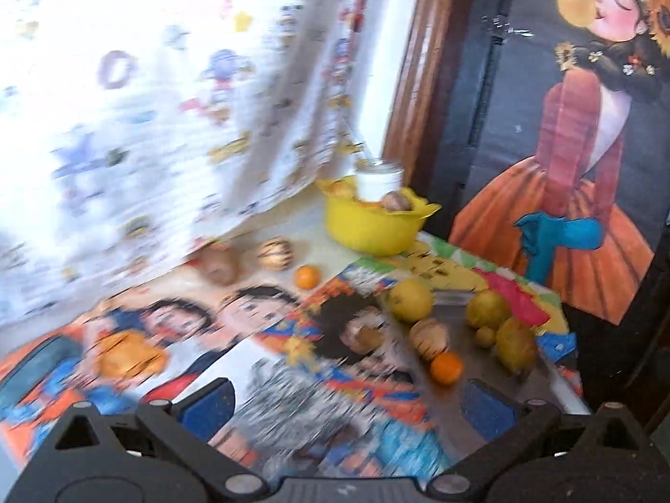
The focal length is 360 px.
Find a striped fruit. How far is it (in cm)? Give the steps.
Position in the image: (276, 254)
Endpoints: (258, 260), (293, 250)
Apparent span = √((293 - 258)² + (260 - 250)²) = 36 px
Physical span ≈ 5.0 cm
Distance from the camera = focal length × physical span / apparent span = 360 × 5.0 / 36 = 50.0 cm
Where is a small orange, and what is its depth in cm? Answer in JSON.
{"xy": [446, 369], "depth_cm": 34.5}
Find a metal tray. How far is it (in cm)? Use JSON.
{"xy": [550, 384], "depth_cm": 37.3}
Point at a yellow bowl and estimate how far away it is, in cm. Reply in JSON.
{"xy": [373, 229], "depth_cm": 56.4}
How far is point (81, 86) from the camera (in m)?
0.173
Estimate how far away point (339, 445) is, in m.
0.258
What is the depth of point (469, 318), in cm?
45.3
